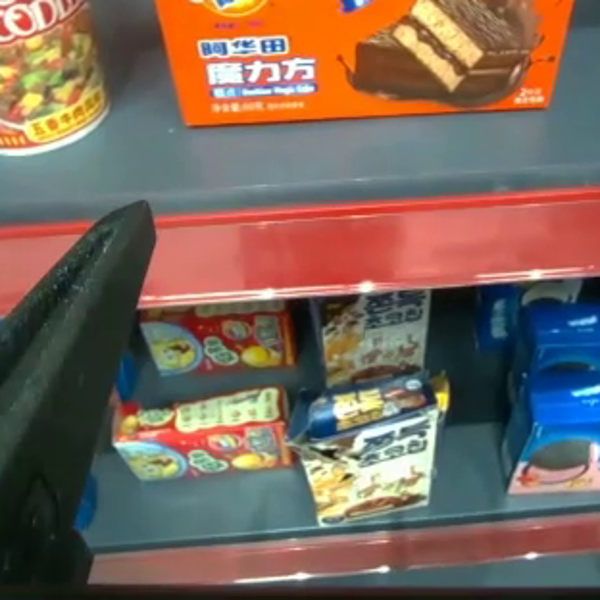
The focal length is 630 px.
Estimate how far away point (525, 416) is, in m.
0.544
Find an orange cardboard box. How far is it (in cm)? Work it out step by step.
Location: (368, 12)
Edge pixels: (160, 16), (570, 16)
Span in the image = 570 - 160 = 410 px
Actual span ~ 17.4 cm
Distance from the camera = focal length * actual span / span in the image = 630 * 17.4 / 410 = 26.7 cm
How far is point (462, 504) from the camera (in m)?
0.598
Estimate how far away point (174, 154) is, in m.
0.286
